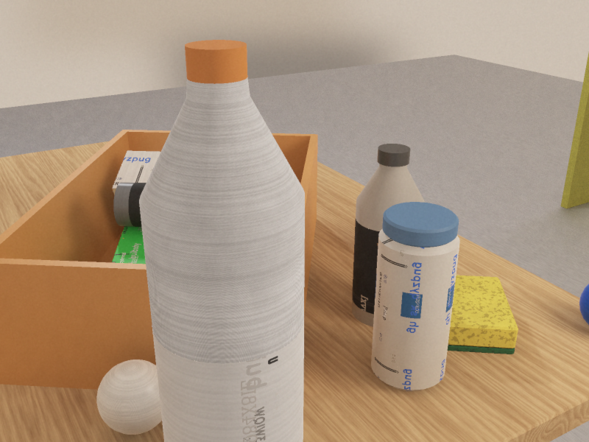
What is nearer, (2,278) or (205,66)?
(205,66)

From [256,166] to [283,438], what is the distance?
16.6 centimetres

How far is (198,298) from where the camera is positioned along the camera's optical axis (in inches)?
12.77

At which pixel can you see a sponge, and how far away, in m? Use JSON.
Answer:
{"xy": [481, 317], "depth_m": 0.611}

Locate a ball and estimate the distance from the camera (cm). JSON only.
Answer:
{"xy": [130, 397], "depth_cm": 48.0}

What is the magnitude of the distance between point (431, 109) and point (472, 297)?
410.6 cm

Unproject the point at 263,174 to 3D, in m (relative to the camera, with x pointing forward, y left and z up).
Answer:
(0.317, 0.015, 0.023)

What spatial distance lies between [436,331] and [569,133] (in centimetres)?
389.6

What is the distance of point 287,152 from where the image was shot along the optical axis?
84.7 centimetres

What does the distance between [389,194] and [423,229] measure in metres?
0.108

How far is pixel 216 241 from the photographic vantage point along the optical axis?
0.310m

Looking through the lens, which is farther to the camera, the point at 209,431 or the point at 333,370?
the point at 333,370

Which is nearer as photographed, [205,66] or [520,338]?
[205,66]

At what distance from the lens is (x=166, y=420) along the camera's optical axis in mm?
380

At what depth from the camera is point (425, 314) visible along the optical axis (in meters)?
0.520

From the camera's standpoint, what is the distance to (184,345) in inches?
13.37

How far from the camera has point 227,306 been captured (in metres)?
0.325

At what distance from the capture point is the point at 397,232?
19.76 inches

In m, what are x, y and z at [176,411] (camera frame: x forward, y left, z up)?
(0.365, 0.067, -0.107)
